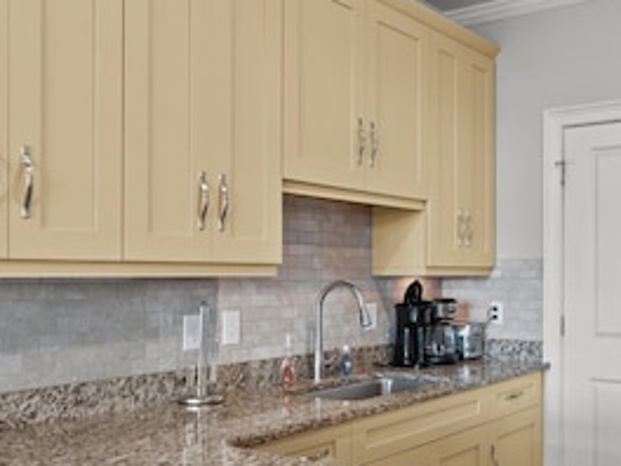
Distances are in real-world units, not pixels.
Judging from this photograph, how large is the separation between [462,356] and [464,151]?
39.1 inches

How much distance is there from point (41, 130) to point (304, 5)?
1.12 meters

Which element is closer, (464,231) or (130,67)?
(130,67)

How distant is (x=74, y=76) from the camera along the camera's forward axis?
84.1 inches

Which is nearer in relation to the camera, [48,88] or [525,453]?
[48,88]

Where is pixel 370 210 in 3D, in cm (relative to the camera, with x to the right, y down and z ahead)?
(30, -10, 366)

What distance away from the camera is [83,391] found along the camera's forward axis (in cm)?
245

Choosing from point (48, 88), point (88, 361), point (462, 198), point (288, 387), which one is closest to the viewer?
point (48, 88)

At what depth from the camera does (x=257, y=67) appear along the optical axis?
2.61m

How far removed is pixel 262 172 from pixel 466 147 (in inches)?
54.8

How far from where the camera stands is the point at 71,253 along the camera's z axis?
2.10m

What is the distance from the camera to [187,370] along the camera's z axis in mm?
2758

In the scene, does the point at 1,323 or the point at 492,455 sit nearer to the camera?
the point at 1,323

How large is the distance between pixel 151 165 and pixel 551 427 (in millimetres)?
2345

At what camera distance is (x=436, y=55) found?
3.46m

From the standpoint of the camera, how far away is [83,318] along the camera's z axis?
2.50 metres

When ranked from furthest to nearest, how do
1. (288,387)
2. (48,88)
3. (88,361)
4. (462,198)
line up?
(462,198) > (288,387) > (88,361) > (48,88)

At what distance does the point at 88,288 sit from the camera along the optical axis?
2522 mm

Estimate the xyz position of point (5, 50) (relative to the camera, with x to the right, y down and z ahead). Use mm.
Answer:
(-703, -428, 2004)

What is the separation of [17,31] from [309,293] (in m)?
1.62

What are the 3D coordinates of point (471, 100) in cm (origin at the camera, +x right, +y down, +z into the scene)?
(80, -65, 369)

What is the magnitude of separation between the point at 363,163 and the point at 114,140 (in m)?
1.12

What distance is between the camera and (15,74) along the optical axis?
2.02 m
